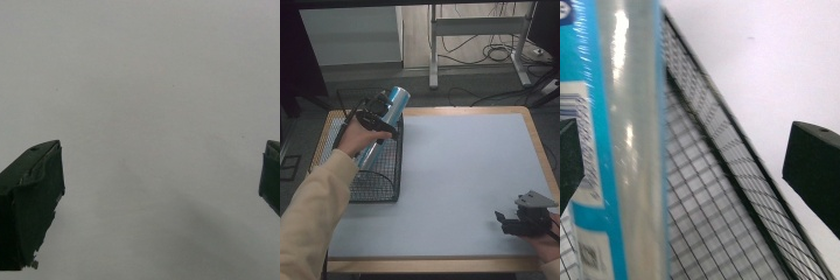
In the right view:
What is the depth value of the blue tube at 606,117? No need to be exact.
4 inches
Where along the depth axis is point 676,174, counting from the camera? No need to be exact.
9 inches
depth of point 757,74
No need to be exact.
10 inches
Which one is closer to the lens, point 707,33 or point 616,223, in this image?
point 616,223
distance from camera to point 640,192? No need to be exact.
5 inches
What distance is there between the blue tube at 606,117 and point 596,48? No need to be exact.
1 inch
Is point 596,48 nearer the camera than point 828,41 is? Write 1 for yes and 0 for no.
1
